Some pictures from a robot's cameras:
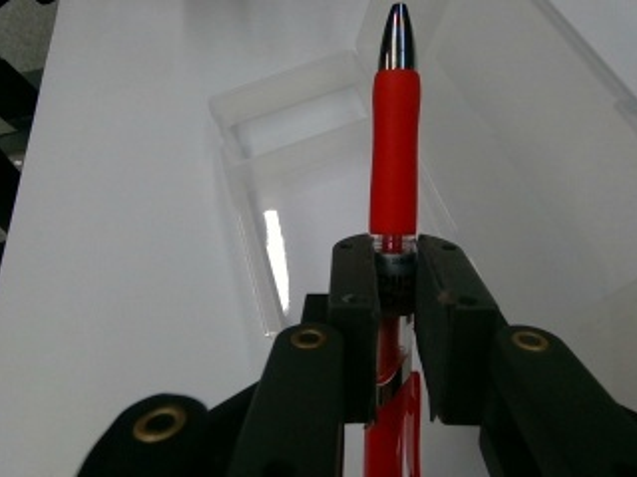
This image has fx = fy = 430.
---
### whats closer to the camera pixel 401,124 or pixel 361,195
Closer: pixel 401,124

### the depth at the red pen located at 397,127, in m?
The depth is 0.093 meters.

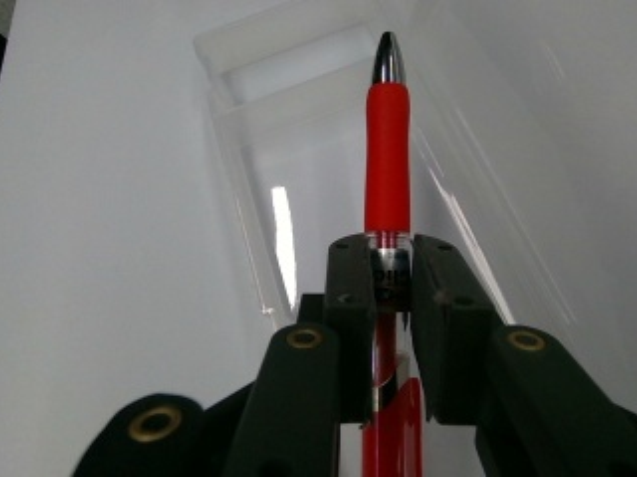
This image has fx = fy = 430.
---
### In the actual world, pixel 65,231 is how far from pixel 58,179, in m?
My estimate is 0.026 meters.

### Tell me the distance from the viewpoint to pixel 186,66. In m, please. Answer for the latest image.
I'd say 0.198 meters.

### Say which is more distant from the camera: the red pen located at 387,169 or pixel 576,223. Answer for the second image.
Pixel 576,223 is more distant.

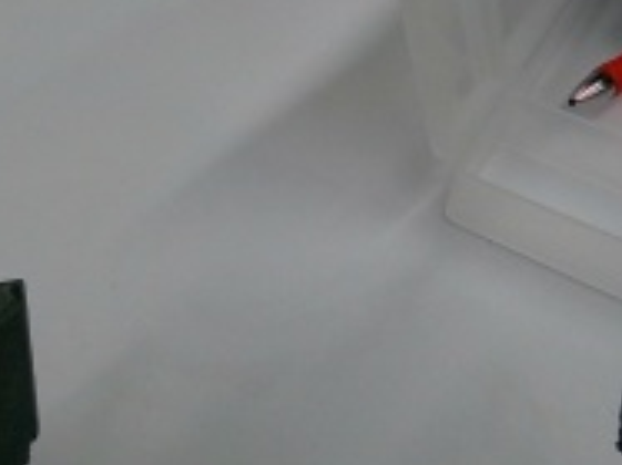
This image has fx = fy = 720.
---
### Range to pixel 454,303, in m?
The camera is 0.196 meters from pixel 454,303.

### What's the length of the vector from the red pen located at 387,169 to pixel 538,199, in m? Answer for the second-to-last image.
Roughly 0.073 meters.

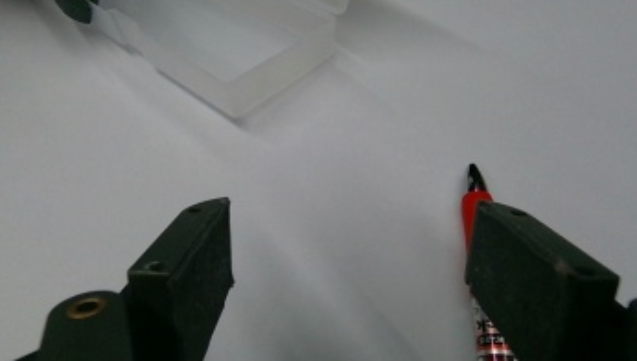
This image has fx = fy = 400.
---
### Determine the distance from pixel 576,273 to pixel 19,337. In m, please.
The distance is about 0.160 meters.

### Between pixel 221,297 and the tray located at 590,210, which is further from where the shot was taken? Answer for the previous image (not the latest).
The tray located at 590,210 is further.

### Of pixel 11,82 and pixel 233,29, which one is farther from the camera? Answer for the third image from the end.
Looks like pixel 11,82.

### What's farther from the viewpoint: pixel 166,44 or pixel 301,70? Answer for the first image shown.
Farther: pixel 166,44

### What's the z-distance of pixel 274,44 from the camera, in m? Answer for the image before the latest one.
It's 0.269 meters away.

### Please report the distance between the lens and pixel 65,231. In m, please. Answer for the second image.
Looks like 0.174 meters.

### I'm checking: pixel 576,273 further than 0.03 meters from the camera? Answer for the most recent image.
yes

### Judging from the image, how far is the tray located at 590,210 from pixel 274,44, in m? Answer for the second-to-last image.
~0.125 meters

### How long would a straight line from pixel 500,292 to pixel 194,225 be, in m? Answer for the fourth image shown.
They're about 0.065 meters apart.

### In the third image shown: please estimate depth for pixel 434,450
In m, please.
Around 0.167 meters.

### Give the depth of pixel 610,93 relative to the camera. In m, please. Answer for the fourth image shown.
0.190 meters.

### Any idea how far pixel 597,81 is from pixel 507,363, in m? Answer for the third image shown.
Roughly 0.118 meters in a straight line.

